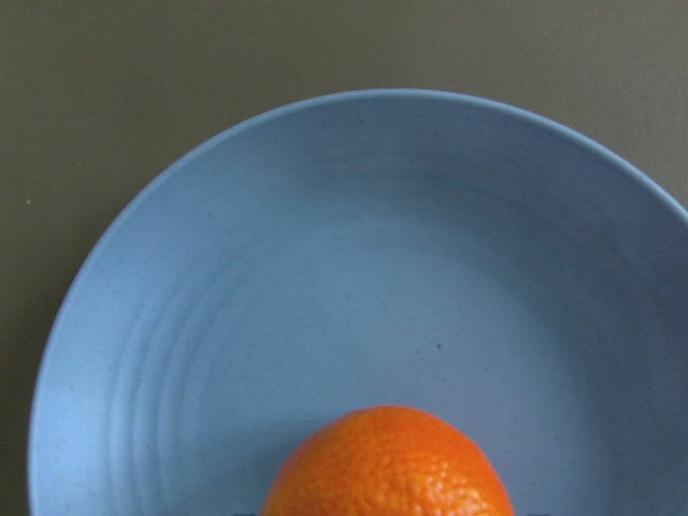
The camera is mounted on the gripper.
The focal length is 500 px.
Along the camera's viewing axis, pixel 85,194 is 20 cm out.
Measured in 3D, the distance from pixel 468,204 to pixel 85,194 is 15 cm.
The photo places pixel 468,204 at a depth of 17 cm.
